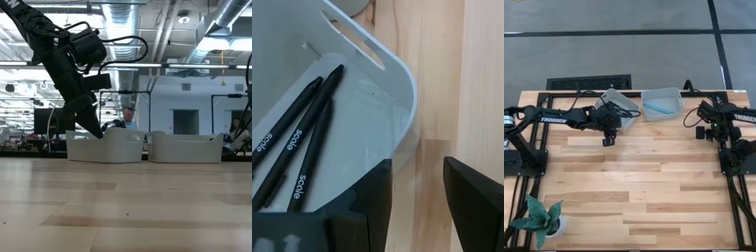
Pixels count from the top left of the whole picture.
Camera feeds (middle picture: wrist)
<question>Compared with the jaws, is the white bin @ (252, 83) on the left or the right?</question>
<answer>left</answer>
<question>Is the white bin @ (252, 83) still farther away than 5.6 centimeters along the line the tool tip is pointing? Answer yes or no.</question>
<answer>yes</answer>
